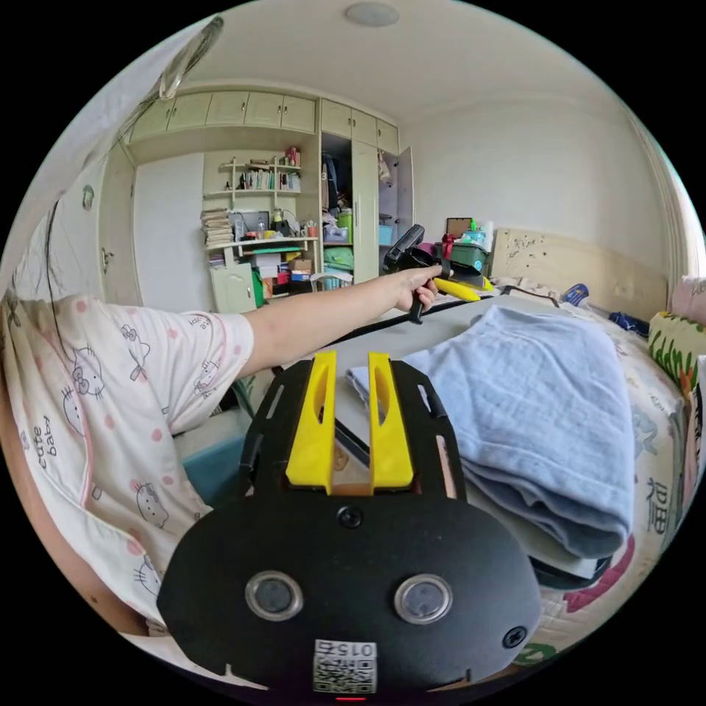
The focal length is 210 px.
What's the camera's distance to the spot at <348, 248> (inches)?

about 110.2 in

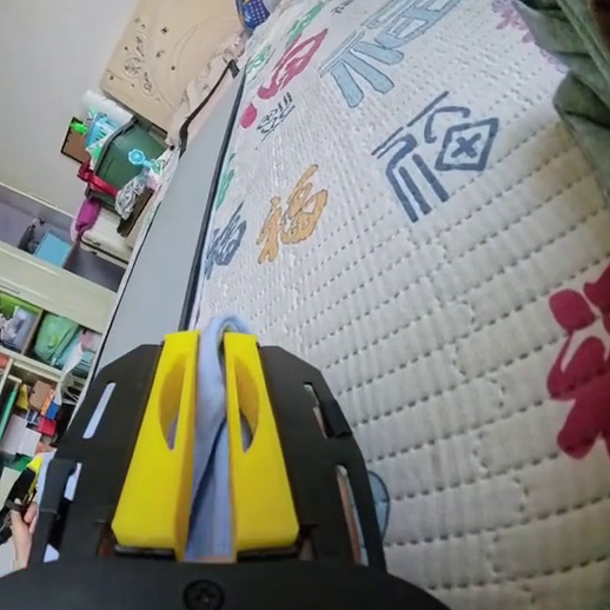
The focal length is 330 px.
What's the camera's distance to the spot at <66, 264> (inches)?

about 110.9 in

